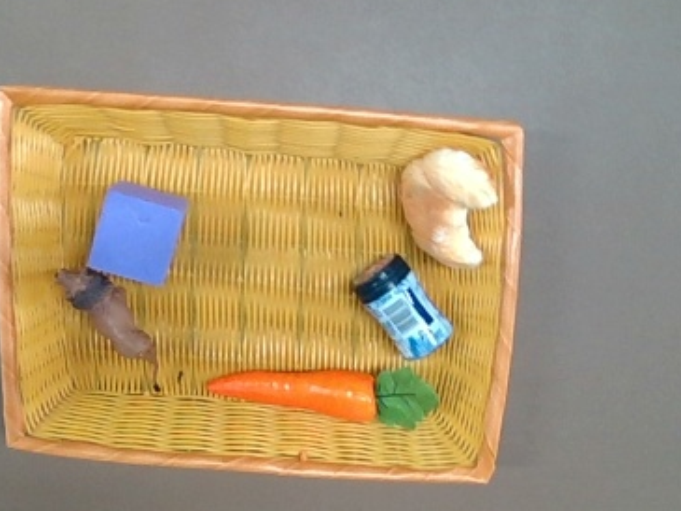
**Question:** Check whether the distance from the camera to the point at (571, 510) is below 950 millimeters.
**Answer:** Yes

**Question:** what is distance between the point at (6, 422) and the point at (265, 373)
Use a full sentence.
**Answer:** In the real scene, the point at (6, 422) and the point at (265, 373) are separated by 21.1 centimeters, point to point.

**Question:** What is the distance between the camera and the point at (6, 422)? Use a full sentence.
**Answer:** Relative to the camera, the point at (6, 422) sits at a depth of 53.8 centimeters.

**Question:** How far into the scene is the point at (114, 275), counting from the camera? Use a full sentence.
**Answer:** The estimated depth of the point at (114, 275) from the camera is 59.1 centimeters.

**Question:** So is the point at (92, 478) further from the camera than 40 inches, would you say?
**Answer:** No

